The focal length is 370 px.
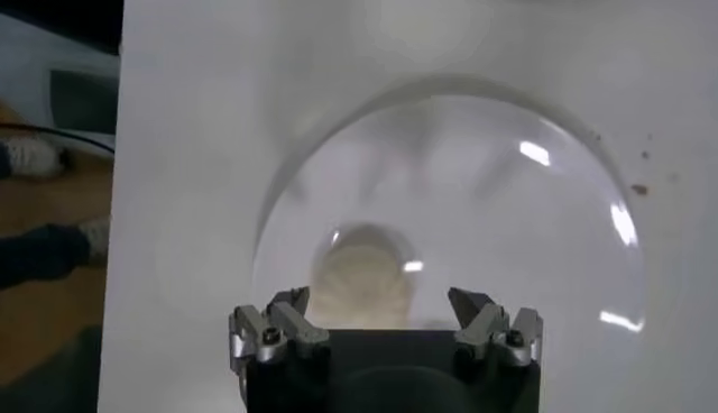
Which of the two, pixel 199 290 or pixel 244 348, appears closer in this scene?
pixel 244 348

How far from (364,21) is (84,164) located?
1184mm

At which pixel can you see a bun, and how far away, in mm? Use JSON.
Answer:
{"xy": [358, 275], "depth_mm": 307}

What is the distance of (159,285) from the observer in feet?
1.01

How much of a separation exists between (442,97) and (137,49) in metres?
0.25

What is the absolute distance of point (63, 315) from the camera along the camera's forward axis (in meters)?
1.13

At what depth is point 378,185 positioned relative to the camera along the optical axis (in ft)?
0.98

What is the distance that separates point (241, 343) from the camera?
6.04 inches

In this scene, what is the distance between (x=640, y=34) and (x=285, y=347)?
1.202 feet

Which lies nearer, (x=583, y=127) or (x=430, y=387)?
(x=430, y=387)

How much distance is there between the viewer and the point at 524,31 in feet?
0.99

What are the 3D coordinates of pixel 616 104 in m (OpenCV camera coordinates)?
(0.214, -0.087, 0.308)

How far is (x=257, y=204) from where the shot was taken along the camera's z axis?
30.7 cm

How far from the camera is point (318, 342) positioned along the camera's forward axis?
14.4 cm

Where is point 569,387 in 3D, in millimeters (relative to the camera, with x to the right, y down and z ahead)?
(181, 158, 320)

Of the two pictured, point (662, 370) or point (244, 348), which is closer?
point (244, 348)

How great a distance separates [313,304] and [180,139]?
6.91 inches

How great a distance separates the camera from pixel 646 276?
319 millimetres
